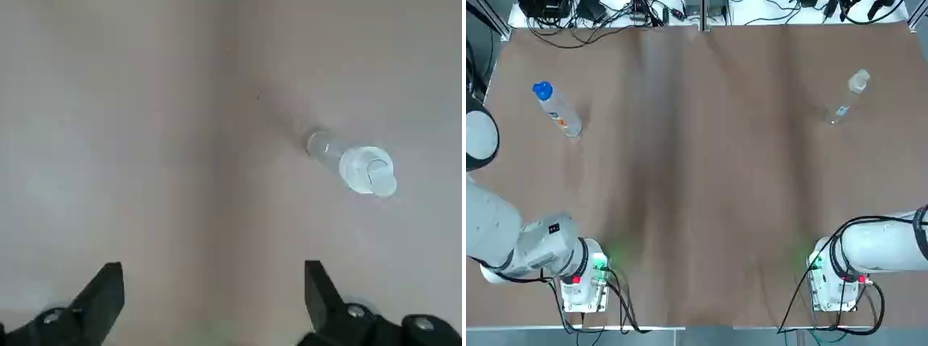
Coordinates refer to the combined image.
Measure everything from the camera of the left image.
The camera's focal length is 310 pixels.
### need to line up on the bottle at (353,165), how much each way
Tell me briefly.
Move 0.16 m right and 0.01 m up to align with the bottle at (353,165).

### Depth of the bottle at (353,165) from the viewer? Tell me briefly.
It's 0.39 m away.

